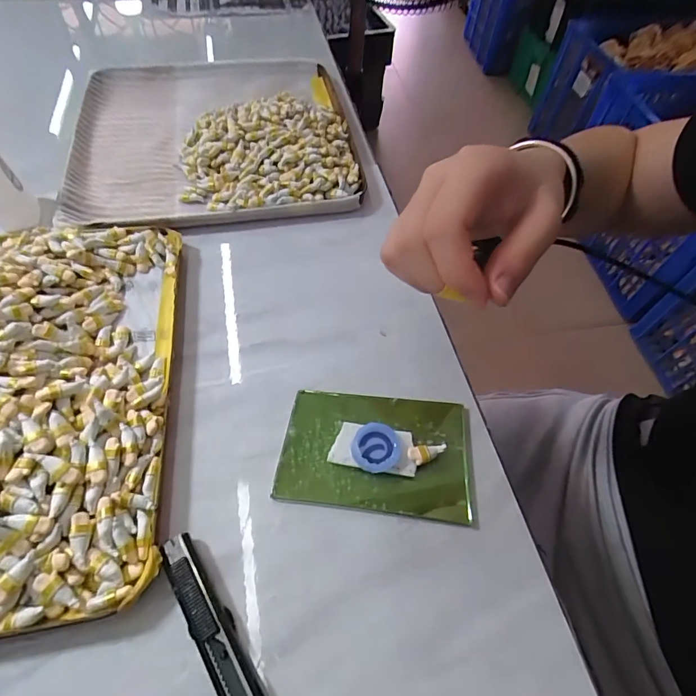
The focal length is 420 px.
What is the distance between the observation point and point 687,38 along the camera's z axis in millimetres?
1376

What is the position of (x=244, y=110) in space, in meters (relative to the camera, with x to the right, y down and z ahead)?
(-0.091, -0.210, 0.372)

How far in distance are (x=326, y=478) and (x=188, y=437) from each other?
80mm

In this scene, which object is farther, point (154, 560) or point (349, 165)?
point (349, 165)

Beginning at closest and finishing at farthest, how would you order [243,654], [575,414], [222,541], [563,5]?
[243,654], [222,541], [575,414], [563,5]

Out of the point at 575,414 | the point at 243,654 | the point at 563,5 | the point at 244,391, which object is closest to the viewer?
the point at 243,654

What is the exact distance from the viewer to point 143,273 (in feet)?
0.98

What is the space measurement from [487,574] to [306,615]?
9.0 centimetres

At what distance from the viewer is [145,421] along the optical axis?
0.23 metres

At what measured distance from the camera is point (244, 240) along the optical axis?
326 millimetres

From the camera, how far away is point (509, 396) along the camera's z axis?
1.509 ft

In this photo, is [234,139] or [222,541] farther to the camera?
[234,139]

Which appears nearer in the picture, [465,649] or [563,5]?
[465,649]

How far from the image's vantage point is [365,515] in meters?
0.22

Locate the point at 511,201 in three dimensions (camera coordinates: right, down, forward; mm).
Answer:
(79, -71, 203)

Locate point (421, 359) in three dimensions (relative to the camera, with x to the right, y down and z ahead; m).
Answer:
(0.048, 0.008, 0.277)

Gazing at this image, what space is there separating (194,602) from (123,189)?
314mm

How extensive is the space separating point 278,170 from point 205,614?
312mm

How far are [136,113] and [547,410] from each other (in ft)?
1.65

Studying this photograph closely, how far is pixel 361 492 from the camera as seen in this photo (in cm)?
22.4

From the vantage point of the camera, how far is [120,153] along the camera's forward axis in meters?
0.37

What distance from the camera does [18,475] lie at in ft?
0.64

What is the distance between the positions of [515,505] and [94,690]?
0.696ft
